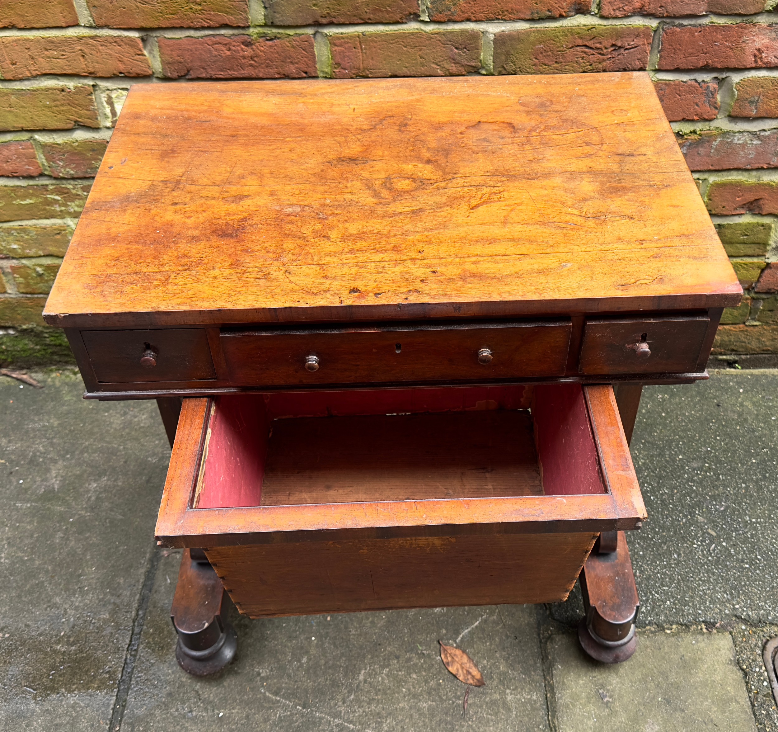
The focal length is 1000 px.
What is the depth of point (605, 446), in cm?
98.0
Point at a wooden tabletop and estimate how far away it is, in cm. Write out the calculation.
Pixel: (390, 203)
Opposite edges: (82, 217), (698, 194)
Apparent size = √((698 − 82)² + (217 − 194)²) = 616 px
True size ≈ 62.0 cm
Depth = focal length × true size ÷ apparent size = 1000 × 62.0 ÷ 616 = 100.6 cm
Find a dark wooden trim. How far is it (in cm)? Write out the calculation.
Pixel: (403, 309)
Opposite edges: (44, 318), (739, 300)
Apparent size = √((739 − 44)² + (318 − 300)²) = 695 px
True size ≈ 64.8 cm
Depth = focal length × true size ÷ apparent size = 1000 × 64.8 ÷ 695 = 93.2 cm
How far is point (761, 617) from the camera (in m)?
1.20
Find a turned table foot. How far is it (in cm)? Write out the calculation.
Pixel: (609, 601)
Opposite edges: (607, 662), (609, 532)
Apparent size = √((609 − 607)² + (662 − 532)²) = 130 px
True size ≈ 14.7 cm
Depth = focal length × true size ÷ apparent size = 1000 × 14.7 ÷ 130 = 113.1 cm
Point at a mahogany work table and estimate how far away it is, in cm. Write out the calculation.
Pixel: (394, 335)
Opposite edges: (49, 321), (716, 325)
Apparent size = √((716 − 49)² + (325 − 321)²) = 667 px
True size ≈ 67.1 cm
Depth = focal length × true size ÷ apparent size = 1000 × 67.1 ÷ 667 = 100.6 cm
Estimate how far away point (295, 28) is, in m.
1.18
